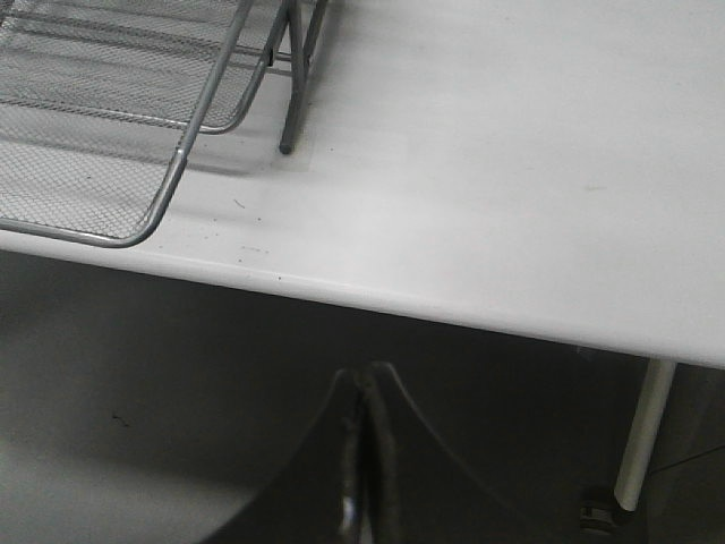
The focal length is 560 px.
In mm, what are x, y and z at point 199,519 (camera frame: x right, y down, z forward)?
(-284, 465, 1004)

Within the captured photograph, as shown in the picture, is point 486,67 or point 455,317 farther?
point 486,67

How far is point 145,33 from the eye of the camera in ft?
1.646

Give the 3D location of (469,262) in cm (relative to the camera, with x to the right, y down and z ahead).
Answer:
(8.0, 0.2, 40.3)

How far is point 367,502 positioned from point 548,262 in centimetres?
34.7

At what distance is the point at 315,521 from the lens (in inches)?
2.49

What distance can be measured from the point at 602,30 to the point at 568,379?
2.284ft

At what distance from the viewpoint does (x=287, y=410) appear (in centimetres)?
110.3

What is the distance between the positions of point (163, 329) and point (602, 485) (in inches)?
35.32

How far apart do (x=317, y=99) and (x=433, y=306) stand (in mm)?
212

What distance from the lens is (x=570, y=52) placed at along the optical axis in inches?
20.25

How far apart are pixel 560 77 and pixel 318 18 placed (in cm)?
22.2

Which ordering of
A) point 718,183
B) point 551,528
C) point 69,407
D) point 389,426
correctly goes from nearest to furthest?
point 389,426
point 718,183
point 551,528
point 69,407

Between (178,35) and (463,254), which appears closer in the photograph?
(463,254)

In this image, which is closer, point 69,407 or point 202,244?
point 202,244

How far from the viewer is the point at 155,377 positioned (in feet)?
3.732

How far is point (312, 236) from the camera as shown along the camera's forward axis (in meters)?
0.410

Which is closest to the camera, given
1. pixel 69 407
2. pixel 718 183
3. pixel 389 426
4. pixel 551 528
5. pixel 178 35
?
pixel 389 426

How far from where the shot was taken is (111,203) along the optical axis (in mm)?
419

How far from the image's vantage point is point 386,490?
71 mm

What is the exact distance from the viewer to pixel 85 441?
3.547 ft

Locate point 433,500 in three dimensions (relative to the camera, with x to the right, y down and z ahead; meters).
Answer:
(0.009, 0.029, 0.068)

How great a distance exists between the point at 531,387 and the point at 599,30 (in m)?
0.725
